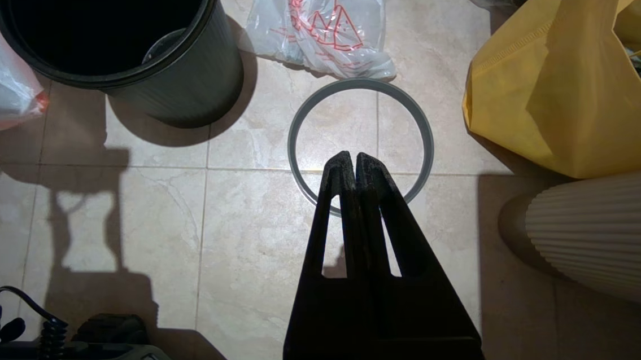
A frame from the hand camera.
Depth estimate for the surface at (x=104, y=240), please. Reply in plain English. -> The photo places the surface at (x=104, y=240) at a depth of 25.3 inches.
Looking at this photo, is the surface at (x=524, y=122) farther from the camera than the surface at (x=405, y=121)? Write 1 for yes and 0 for no. -> 0
How far does the camera sit from the surface at (x=68, y=165)? Reply in plain English. -> From the viewpoint of this photo, the surface at (x=68, y=165) is 25.9 inches away.
From the camera, how far is the surface at (x=176, y=31)? Reply in plain English. -> From the look of it, the surface at (x=176, y=31) is 26.0 inches from the camera.
What's the distance between the surface at (x=524, y=122) and the surface at (x=443, y=239)? Reply in plain English. -> A straight line from the surface at (x=524, y=122) to the surface at (x=443, y=239) would be 9.0 inches long.
Work out how far the surface at (x=443, y=239) is from the camera's viewpoint. Reply in plain English. -> The distance from the camera to the surface at (x=443, y=239) is 24.6 inches.
Give the depth of the surface at (x=195, y=175) relative to the camera. Reply in plain English. -> The distance from the camera to the surface at (x=195, y=175) is 25.7 inches.
How distant is the surface at (x=104, y=240) from the surface at (x=176, y=31)? Reply in plain English. -> The surface at (x=176, y=31) and the surface at (x=104, y=240) sit about 15.6 inches from each other.
